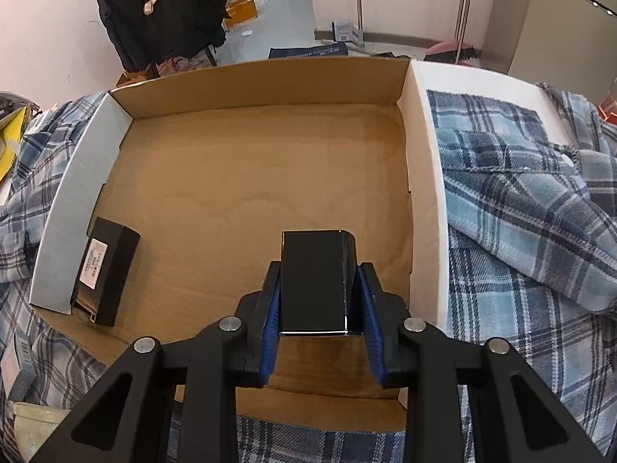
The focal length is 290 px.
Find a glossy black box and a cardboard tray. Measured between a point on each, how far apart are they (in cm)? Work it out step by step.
Glossy black box: pixel (318, 282), depth: about 10.7 cm
Cardboard tray: pixel (424, 184), depth: about 12.7 cm
Offset in the image plane: about 6.3 cm
Depth offset = 12.7 - 10.7 = 2.0 cm
Total distance = sqrt(offset in the image plane^2 + depth offset^2) = sqrt(6.3^2 + 2.0^2) = 6.6 cm
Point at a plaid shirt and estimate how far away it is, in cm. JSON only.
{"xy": [552, 221], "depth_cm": 11.8}
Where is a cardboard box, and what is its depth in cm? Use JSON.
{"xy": [268, 165], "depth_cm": 17.5}
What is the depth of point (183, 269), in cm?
15.1
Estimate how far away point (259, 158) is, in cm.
17.8
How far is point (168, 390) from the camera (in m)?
0.057
